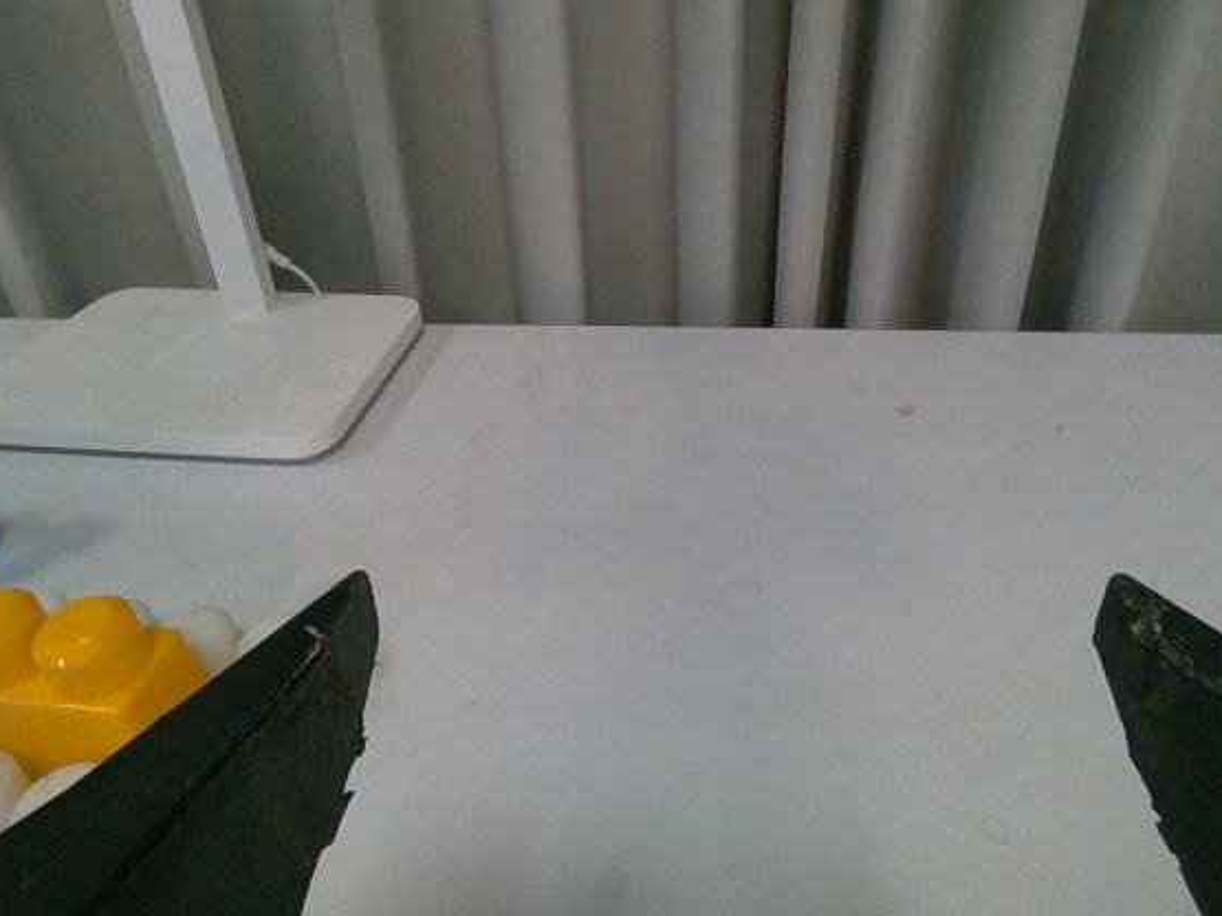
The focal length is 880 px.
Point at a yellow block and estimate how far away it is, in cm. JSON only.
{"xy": [58, 690], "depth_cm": 23.6}
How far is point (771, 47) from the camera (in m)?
0.513
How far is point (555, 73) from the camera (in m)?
0.511
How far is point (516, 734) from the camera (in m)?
0.294
